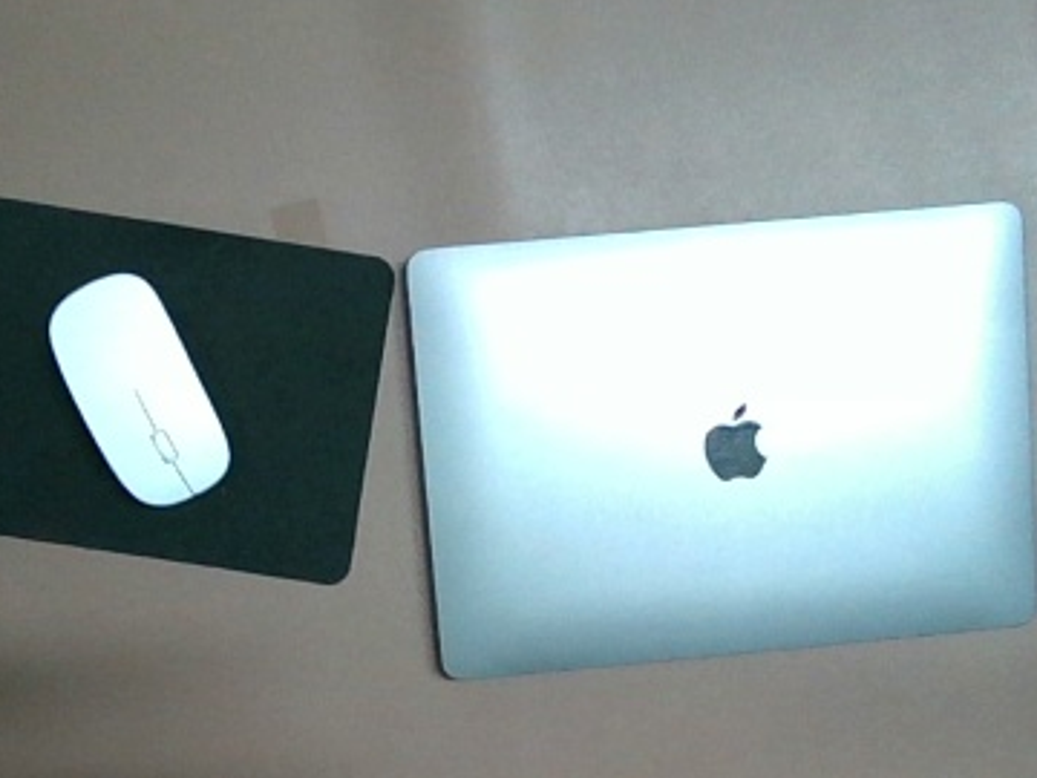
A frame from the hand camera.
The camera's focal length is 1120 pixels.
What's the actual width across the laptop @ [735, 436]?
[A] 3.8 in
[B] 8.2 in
B
